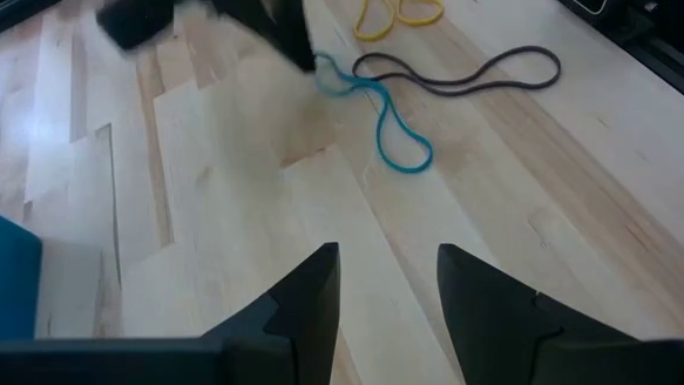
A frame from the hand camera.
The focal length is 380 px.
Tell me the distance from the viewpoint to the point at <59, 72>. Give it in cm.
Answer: approx. 41.8 cm
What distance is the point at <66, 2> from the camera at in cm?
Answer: approx. 49.7 cm
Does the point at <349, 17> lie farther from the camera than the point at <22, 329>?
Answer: yes
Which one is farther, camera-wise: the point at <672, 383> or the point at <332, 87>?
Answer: the point at <332, 87>
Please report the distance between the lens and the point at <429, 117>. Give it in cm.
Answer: approx. 25.0 cm
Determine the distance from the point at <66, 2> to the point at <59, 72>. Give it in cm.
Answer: approx. 14.6 cm
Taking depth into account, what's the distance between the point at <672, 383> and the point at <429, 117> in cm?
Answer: approx. 22.6 cm
